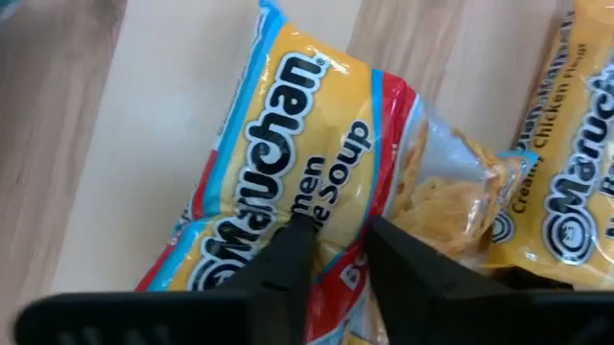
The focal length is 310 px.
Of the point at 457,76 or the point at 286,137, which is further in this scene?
the point at 457,76

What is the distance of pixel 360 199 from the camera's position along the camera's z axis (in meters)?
0.089

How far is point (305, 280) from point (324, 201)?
0.022 metres

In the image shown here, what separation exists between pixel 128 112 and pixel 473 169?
0.379 feet

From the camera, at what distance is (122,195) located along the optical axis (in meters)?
0.114

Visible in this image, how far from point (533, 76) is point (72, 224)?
18.8cm

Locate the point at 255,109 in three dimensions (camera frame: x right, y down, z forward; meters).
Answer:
(-0.014, -0.017, 0.081)

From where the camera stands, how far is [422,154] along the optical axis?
0.306ft

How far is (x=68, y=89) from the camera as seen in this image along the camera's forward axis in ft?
0.341

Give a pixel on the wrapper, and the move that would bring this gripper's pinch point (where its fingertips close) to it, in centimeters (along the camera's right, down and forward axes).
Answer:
(334,243), offset (-0.3, 0.1, -1.9)

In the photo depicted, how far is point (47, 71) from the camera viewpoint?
0.102m

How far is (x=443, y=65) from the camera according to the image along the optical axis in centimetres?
11.5

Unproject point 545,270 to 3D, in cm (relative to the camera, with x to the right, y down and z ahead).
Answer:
(8.9, 3.6, 11.6)

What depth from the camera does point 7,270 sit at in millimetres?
116

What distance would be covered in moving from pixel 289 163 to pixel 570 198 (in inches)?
4.26

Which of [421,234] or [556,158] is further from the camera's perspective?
[556,158]

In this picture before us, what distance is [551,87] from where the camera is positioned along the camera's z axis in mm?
122
